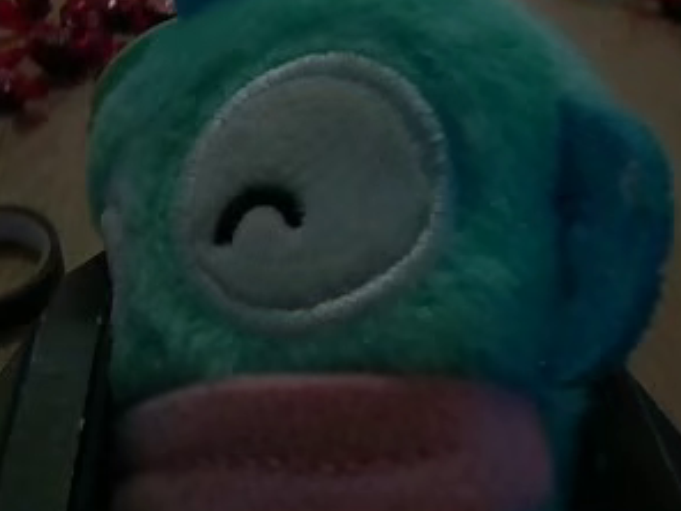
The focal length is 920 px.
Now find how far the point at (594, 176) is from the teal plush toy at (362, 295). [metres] Close to 0.022 m.
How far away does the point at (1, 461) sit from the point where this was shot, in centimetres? It's 7.3 cm away.
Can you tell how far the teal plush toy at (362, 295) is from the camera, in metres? Maybe 0.075 m.
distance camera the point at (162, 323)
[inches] It's roughly 3.1 in from the lens.
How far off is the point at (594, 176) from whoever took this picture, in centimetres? Somewhere near 7.8 cm.
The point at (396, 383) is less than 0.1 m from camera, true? yes
